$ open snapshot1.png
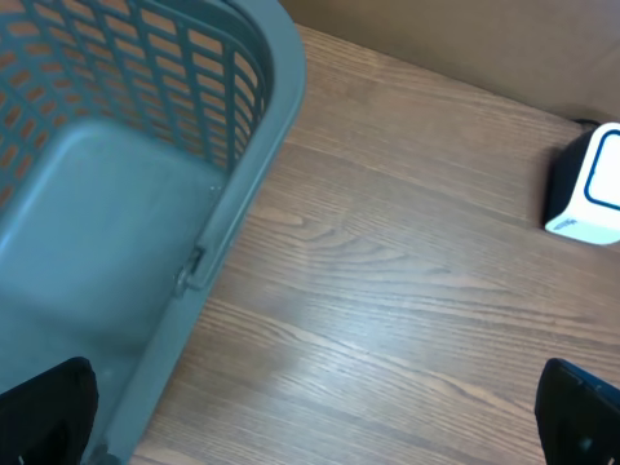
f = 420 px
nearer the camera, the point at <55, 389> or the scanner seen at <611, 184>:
The point at <55, 389>.
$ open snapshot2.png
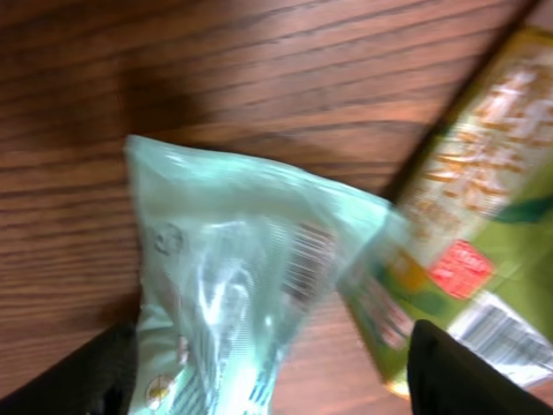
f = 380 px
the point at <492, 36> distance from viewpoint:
118 mm.
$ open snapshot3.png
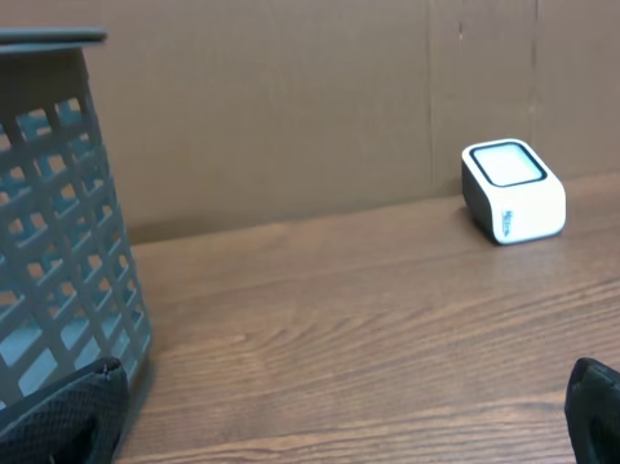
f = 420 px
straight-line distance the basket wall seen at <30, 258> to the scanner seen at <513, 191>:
449 mm.
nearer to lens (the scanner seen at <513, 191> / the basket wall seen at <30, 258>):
The basket wall.
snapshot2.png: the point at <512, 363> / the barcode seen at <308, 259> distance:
67 mm.
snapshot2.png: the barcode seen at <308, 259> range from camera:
137 mm.
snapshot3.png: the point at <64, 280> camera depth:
257 mm.
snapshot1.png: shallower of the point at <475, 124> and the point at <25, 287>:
The point at <25, 287>.
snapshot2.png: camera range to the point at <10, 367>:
164 mm.
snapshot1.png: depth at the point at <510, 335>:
492 mm.
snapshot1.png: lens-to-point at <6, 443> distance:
66 mm.
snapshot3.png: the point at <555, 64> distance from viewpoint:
550 mm.
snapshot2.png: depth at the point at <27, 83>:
108 mm.
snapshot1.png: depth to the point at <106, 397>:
431 mm.
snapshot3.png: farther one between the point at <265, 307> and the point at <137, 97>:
The point at <137, 97>.
